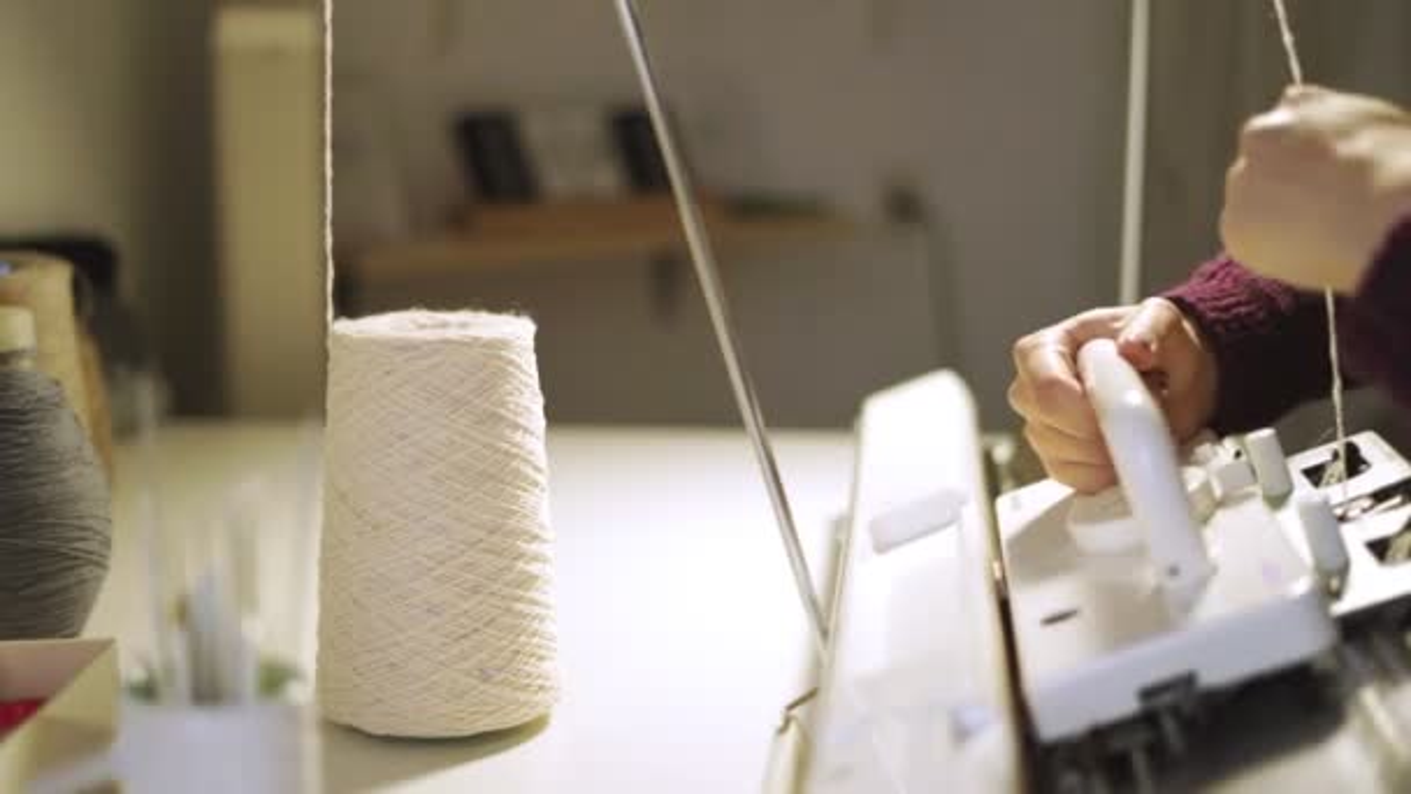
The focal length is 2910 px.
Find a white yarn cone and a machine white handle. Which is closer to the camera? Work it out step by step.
White yarn cone: pixel (435, 530), depth ≈ 145.4 cm
Machine white handle: pixel (1145, 465), depth ≈ 126.2 cm
Compare the depths: 126.2 < 145.4
Closer: machine white handle
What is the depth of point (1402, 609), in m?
1.313
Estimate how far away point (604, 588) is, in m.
1.801
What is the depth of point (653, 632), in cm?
171.0
